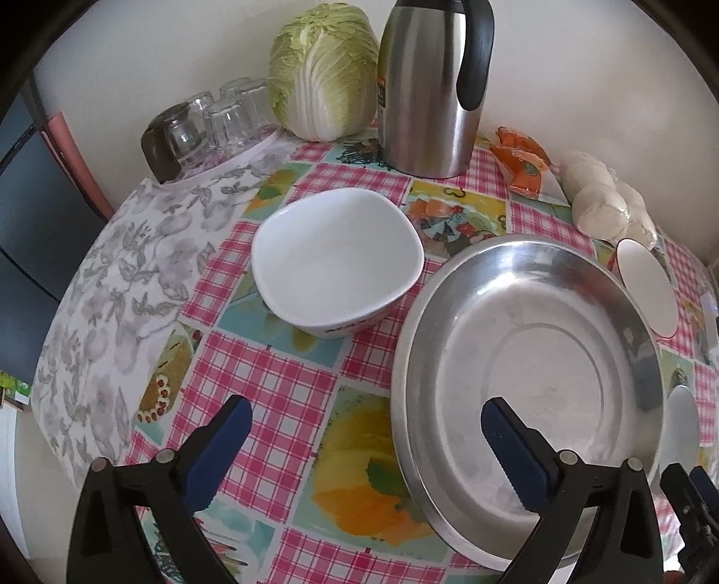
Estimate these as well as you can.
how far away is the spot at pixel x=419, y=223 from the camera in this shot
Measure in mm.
263 mm
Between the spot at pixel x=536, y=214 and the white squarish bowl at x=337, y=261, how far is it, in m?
0.245 m
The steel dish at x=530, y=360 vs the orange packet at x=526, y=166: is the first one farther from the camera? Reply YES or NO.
NO
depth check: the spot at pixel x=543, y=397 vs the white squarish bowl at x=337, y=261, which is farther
the white squarish bowl at x=337, y=261
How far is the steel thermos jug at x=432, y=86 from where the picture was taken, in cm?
20.0 cm
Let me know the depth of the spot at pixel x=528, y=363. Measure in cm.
17.1 cm
